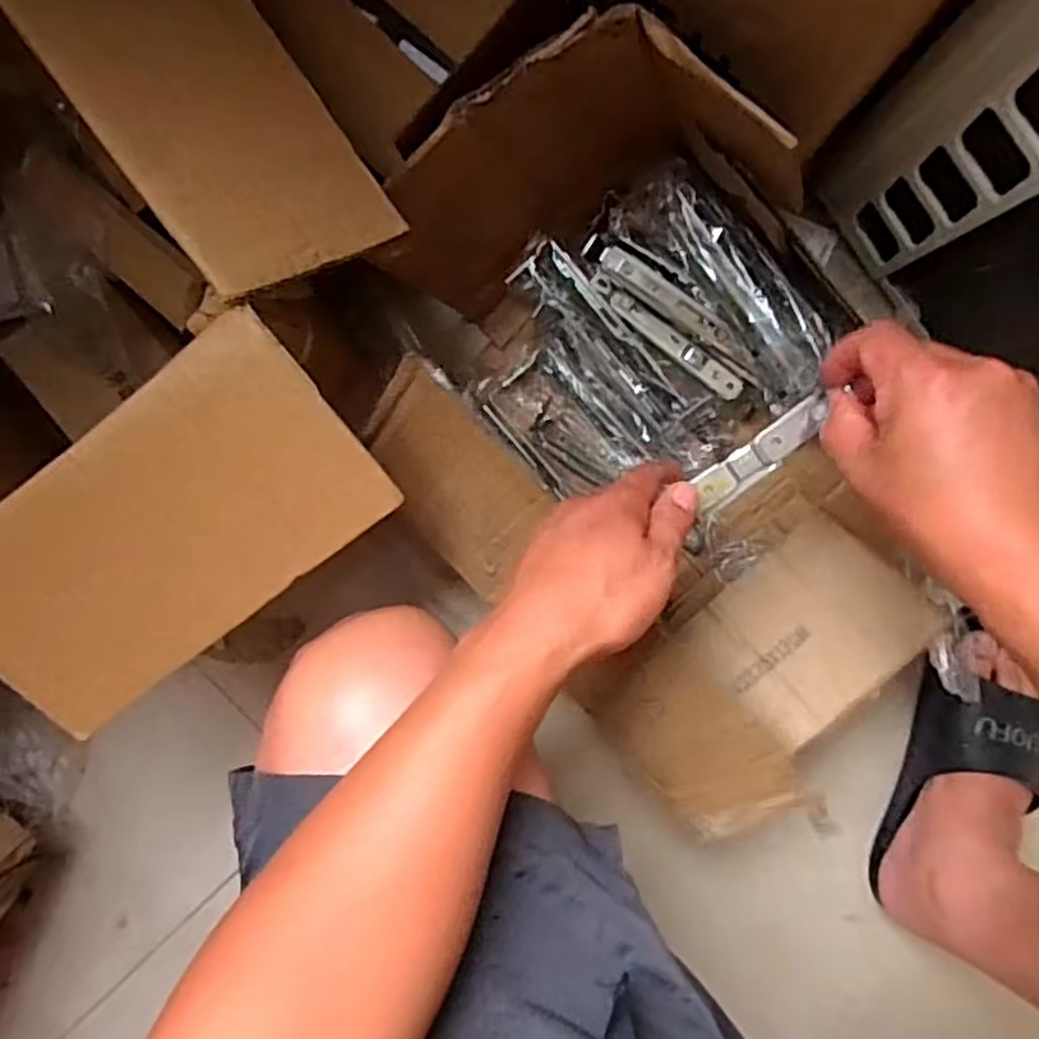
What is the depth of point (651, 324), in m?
0.633
